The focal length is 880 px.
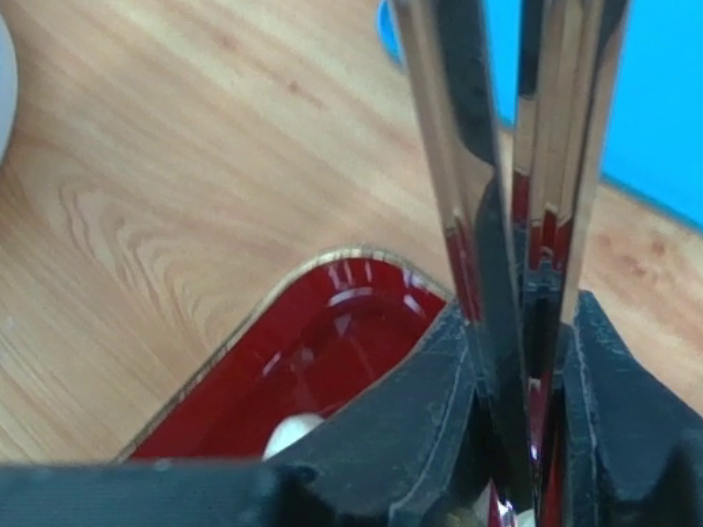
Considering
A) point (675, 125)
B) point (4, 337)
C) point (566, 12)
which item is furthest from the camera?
point (4, 337)

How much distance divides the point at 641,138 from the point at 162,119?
0.183 m

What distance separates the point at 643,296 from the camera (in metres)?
0.288

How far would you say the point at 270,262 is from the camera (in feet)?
1.057

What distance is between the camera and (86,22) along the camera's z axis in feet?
1.258

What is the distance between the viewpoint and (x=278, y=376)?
30.1 cm

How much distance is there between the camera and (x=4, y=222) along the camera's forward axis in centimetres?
35.1

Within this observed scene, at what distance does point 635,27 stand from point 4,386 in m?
0.261

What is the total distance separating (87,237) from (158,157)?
0.039 metres

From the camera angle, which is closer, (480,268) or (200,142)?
(480,268)

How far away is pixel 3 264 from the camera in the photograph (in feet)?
1.127

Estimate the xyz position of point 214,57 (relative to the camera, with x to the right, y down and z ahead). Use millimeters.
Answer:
(-53, -83, 363)

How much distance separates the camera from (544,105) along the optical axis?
3.28 inches

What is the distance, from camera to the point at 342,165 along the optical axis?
33.2cm

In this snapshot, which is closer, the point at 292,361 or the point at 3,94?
the point at 292,361

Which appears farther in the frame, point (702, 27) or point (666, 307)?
point (702, 27)

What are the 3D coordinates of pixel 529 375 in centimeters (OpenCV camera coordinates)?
(2.1, 1.3, 10.3)

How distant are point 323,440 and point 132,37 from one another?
0.319 metres

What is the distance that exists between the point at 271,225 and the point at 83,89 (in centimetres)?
10.3

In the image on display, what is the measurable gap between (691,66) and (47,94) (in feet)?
0.830

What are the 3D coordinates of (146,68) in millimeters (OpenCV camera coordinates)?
(-79, -78, 368)

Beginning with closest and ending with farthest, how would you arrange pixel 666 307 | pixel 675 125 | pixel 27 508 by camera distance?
pixel 27 508 < pixel 666 307 < pixel 675 125

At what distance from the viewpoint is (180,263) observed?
1.081ft
